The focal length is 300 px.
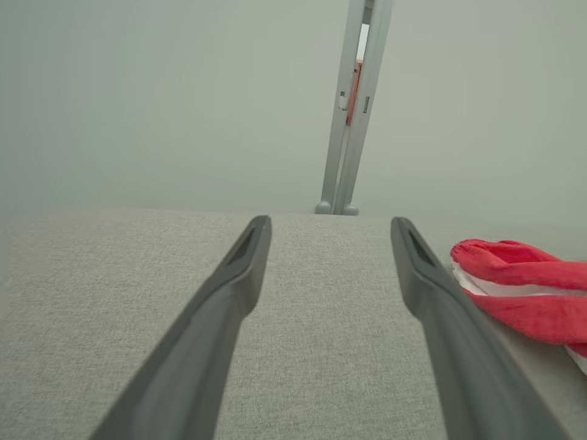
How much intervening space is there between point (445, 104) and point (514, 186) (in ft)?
1.105

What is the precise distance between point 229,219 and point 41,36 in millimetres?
509

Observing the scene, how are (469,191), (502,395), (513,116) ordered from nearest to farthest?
(502,395) < (513,116) < (469,191)

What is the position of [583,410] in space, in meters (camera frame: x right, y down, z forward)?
(0.214, 0.143, 0.195)

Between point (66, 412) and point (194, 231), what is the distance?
0.208 metres

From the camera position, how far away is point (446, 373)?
0.214ft

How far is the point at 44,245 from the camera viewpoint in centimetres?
32.3

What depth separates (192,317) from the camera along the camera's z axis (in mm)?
69

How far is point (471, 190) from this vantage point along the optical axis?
76.0cm

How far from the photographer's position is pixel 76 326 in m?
0.237

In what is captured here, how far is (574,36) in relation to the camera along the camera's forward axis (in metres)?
0.576

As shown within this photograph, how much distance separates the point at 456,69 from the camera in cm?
60.3

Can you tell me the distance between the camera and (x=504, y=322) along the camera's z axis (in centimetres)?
25.1

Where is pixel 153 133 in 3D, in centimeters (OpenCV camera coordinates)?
(-29.0, -18.2, 64.2)

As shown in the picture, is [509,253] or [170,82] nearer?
[509,253]

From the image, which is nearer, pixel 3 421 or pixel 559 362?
pixel 3 421

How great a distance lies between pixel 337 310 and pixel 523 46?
2.392 ft

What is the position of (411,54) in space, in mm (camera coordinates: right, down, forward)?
(245, -345, 585)

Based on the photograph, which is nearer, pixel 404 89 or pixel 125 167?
pixel 404 89

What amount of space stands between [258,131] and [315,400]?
56.1 centimetres

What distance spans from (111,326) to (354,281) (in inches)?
8.23

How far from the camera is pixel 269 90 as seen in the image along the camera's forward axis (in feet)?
2.011

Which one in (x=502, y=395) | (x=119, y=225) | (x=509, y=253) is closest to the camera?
(x=502, y=395)
